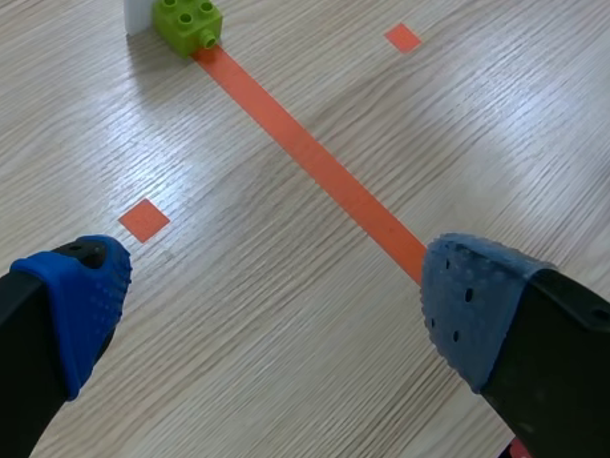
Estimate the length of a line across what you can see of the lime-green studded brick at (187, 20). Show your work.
Actual span ≈ 3.5 cm
Endpoints: (166, 40), (209, 1)
Span in the image = √((209 - 166)² + (40 - 1)²) = 58 px
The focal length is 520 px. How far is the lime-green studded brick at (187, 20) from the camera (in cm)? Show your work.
Depth = focal length × actual span / span in the image = 520 × 3.5 / 58 = 31.4 cm
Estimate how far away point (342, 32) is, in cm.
34.1
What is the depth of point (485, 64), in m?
0.342
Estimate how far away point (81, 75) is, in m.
0.312
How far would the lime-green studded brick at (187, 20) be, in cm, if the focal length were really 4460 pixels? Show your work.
Depth = focal length × actual span / span in the image = 4460 × 3.5 / 58 = 269.1 cm
